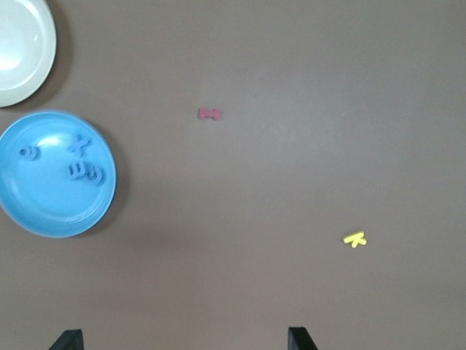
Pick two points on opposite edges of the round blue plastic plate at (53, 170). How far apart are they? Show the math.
Real size ≈ 19.8 cm
Edges: (53, 111), (53, 237)
Size in pixels = 237 − 111 = 126 px
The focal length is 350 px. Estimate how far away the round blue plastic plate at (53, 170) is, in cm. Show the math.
Depth = focal length × real size ÷ size in pixels = 350 × 19.8 ÷ 126 = 55.0 cm
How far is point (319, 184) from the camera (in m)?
0.56
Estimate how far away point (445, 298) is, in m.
0.59
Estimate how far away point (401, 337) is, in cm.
60.3
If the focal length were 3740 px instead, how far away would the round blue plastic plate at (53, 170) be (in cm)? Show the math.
Depth = focal length × real size ÷ size in pixels = 3740 × 19.8 ÷ 126 = 587.7 cm
